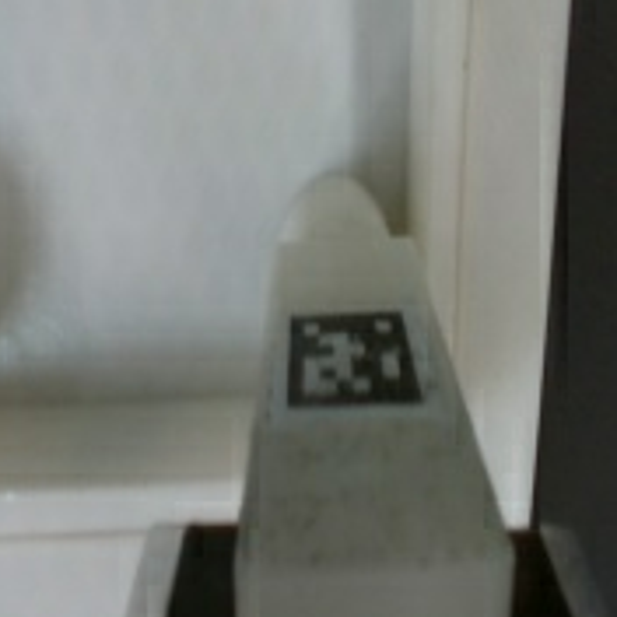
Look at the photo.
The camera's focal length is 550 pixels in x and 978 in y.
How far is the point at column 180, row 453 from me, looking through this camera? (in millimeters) 143mm
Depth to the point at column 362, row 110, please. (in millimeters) 145mm
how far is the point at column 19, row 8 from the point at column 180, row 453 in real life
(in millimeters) 74mm
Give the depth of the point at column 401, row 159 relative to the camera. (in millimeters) 149mm
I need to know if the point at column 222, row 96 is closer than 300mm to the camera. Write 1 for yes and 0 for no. 1
